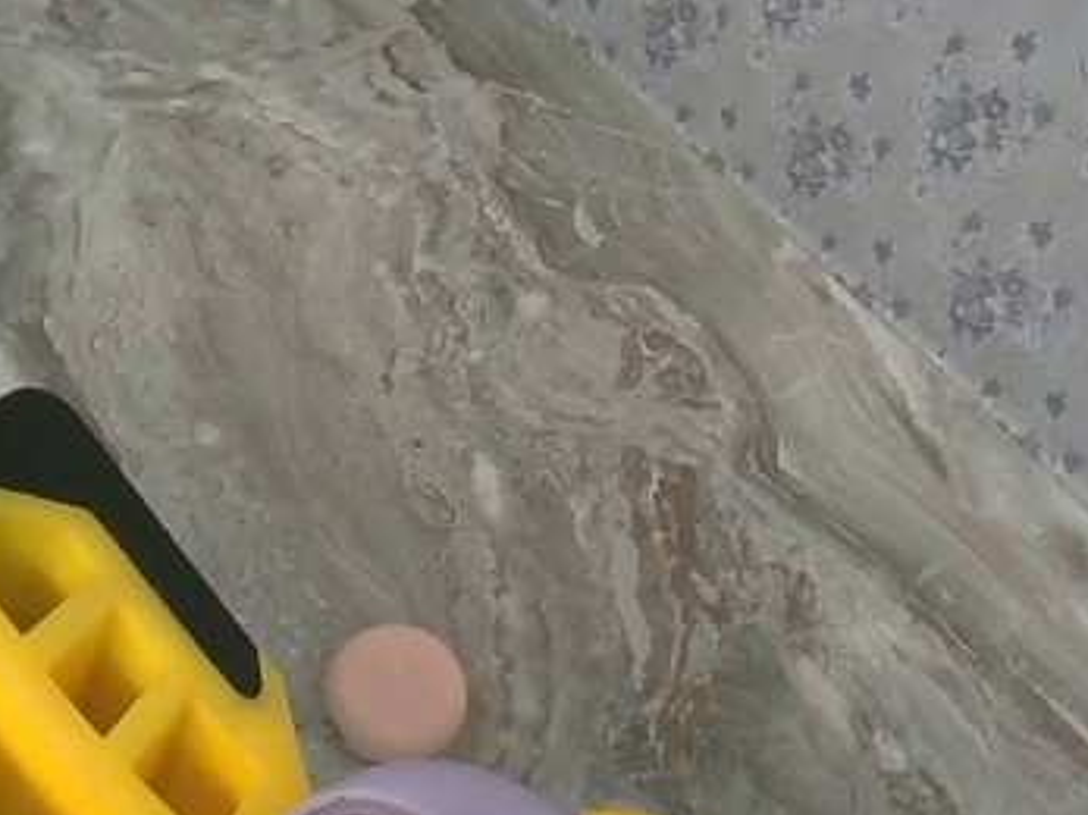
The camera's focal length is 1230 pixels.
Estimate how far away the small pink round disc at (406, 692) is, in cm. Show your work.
Physical span ≈ 4.9 cm
Edge pixels: (324, 692), (468, 692)
Span in the image = 468 − 324 = 144 px
Depth = focal length × physical span / span in the image = 1230 × 4.9 / 144 = 41.9 cm
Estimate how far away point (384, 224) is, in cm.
58.6
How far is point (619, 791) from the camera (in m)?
0.43
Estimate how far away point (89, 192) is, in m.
0.55
